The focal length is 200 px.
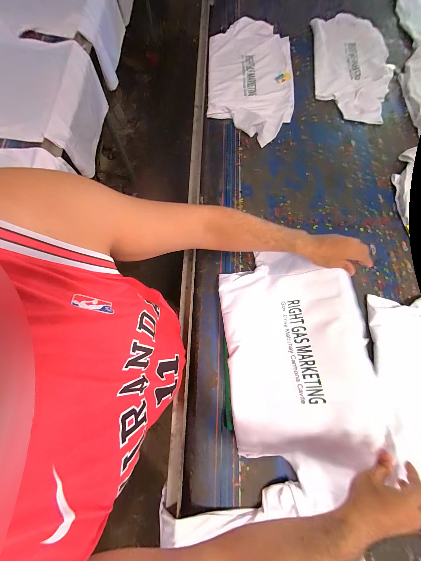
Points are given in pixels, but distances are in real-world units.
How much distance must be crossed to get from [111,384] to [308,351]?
18.39 inches

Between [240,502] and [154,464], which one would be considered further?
[154,464]

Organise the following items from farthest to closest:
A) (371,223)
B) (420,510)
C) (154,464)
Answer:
(154,464)
(371,223)
(420,510)

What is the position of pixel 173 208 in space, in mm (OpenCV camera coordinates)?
(-62, -121, 327)

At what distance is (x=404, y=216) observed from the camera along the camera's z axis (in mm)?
681

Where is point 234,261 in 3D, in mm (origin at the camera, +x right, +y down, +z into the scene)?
(79, -64, 644)

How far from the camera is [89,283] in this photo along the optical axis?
206 mm

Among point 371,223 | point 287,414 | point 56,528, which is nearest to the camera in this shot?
point 56,528

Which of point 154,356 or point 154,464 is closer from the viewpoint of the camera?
point 154,356

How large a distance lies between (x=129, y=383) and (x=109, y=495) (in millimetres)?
101

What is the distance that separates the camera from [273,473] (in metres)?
0.499

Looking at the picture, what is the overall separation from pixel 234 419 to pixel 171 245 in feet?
1.540

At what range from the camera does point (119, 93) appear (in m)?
1.463

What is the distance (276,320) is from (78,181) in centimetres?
50.8

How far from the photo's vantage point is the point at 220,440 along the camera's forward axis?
0.521 metres

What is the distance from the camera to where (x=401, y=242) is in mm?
665

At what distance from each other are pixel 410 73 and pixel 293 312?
1.182 meters

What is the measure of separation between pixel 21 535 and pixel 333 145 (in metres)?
1.125

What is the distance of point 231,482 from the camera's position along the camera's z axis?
499 mm

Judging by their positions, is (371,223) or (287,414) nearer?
(287,414)

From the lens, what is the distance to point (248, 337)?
52.7 centimetres

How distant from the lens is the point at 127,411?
238 millimetres

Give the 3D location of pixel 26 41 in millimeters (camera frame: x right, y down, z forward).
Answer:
(-716, -932, 764)
